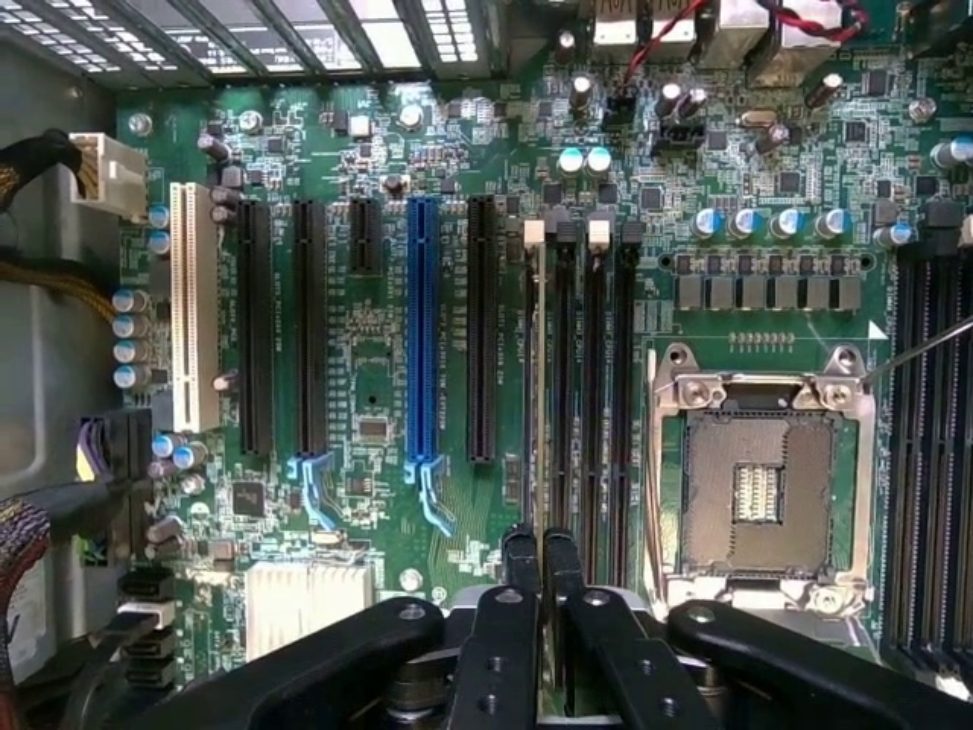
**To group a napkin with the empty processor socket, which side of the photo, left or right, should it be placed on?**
right

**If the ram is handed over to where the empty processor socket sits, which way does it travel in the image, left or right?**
right

